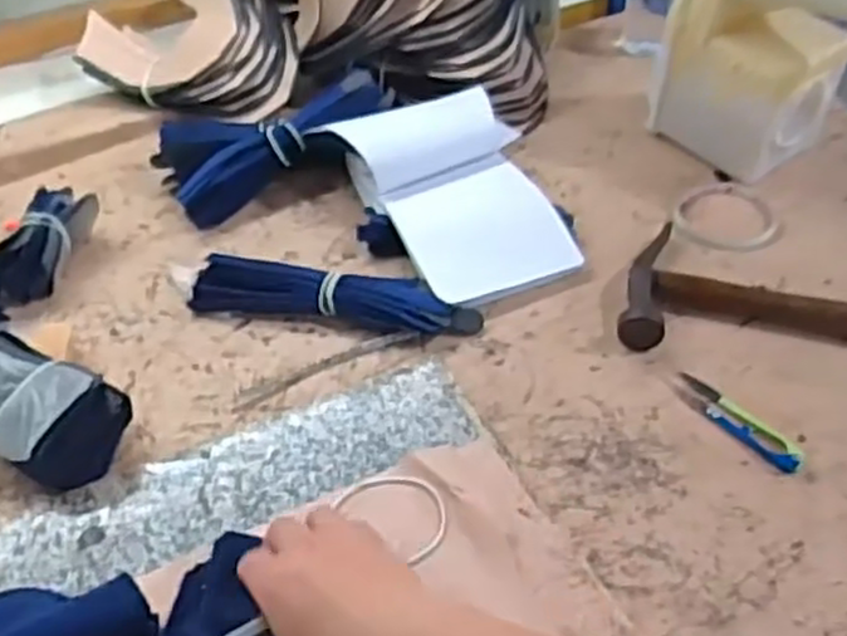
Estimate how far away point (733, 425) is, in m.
0.608
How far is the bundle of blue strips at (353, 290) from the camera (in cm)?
69.0
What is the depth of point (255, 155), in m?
0.764
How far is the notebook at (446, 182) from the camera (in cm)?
74.6
